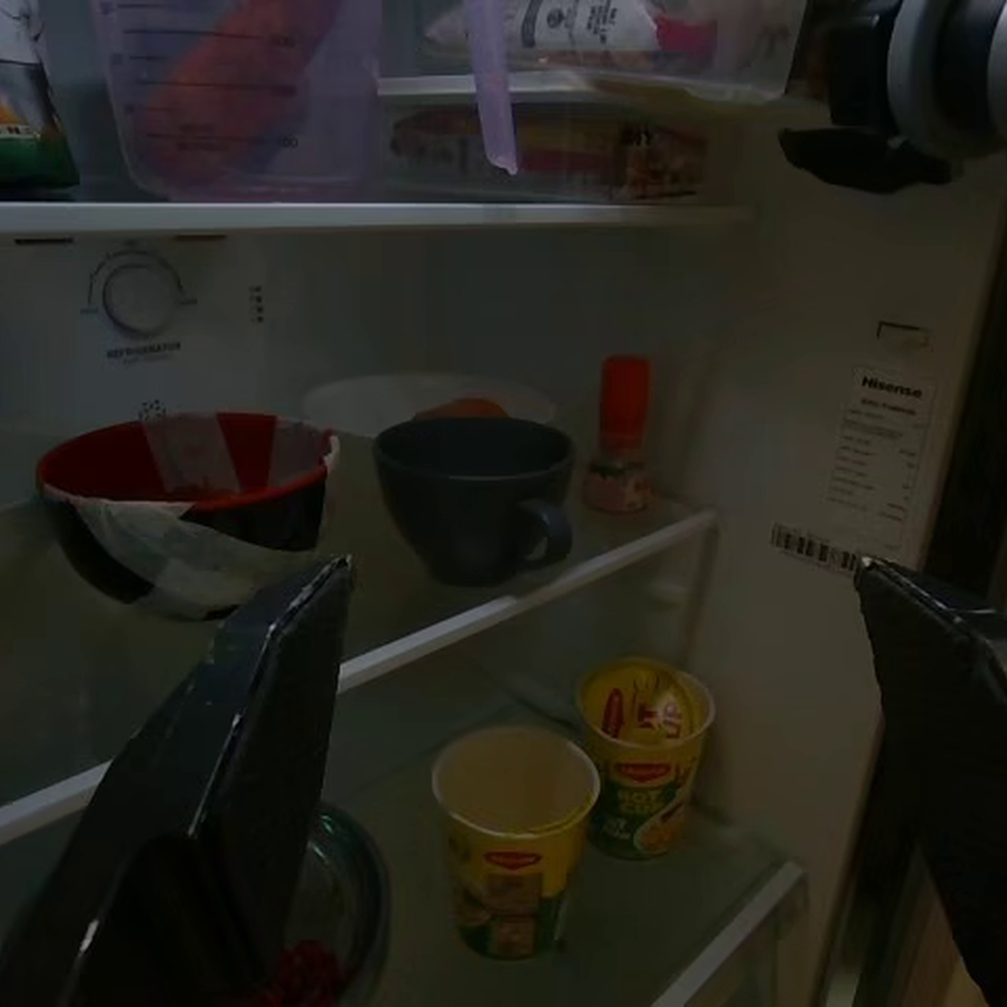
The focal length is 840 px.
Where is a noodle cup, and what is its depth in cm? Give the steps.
Position in the image: (647, 745)
Opposite edges: (640, 657), (662, 853)
Size in pixels = √((662 − 640)² + (853 − 657)²) = 197 px
Physical size ≈ 12.0 cm
Distance from the camera = focal length × physical size / size in pixels = 840 × 12.0 / 197 = 51.2 cm
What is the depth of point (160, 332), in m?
0.525
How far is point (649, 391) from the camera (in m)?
0.483
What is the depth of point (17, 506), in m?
0.353
